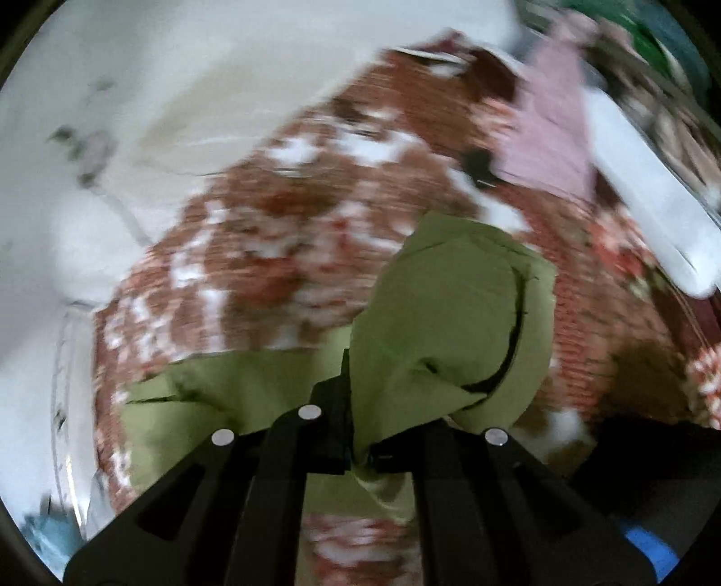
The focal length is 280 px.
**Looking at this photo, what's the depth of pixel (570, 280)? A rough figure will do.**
approx. 30 cm

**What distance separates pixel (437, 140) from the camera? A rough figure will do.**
approx. 45 cm

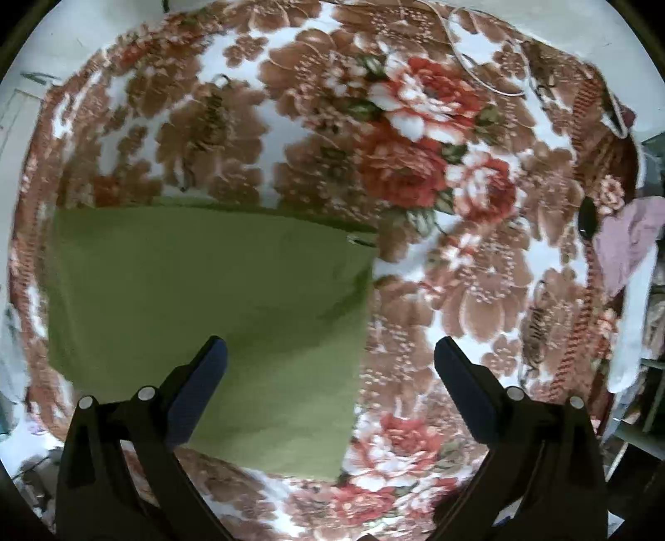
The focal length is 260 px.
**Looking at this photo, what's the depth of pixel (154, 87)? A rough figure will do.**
approx. 31 cm

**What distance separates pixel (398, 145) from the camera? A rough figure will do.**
approx. 32 cm

